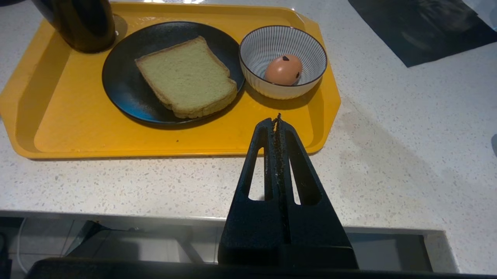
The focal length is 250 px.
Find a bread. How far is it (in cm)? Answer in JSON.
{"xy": [186, 77], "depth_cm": 33.9}
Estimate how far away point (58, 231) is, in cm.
107.1
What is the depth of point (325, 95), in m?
0.348
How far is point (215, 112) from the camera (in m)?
0.329
